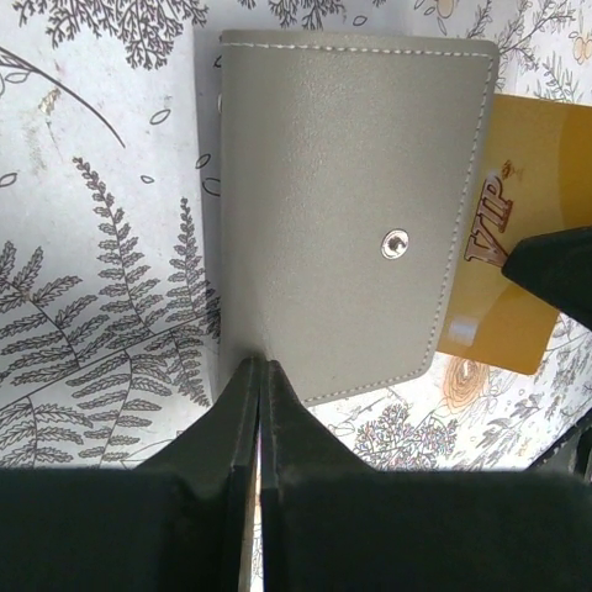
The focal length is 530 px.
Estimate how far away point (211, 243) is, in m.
0.142
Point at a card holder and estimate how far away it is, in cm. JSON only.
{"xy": [355, 110], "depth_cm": 12.8}
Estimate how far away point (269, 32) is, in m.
0.117
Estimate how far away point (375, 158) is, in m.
0.136
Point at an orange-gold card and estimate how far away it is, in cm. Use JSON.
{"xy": [555, 144], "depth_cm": 14.6}
